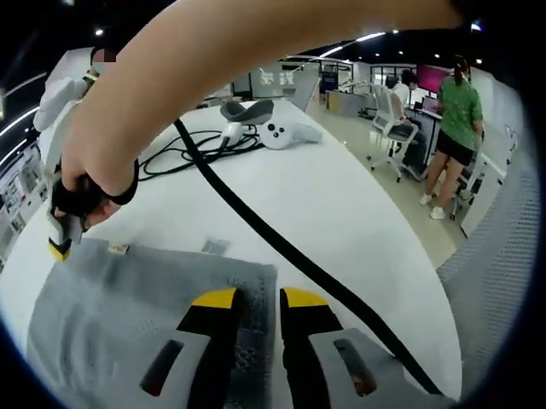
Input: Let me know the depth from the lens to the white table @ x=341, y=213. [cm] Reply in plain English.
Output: Looks like 19.1cm.
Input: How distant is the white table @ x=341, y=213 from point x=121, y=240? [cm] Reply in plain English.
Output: ~26.7cm
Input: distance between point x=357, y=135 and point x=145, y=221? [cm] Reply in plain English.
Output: Roughly 381.8cm.
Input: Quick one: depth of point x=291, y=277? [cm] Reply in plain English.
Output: That's 13.5cm.
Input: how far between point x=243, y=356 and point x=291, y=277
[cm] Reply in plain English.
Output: Roughly 7.2cm.
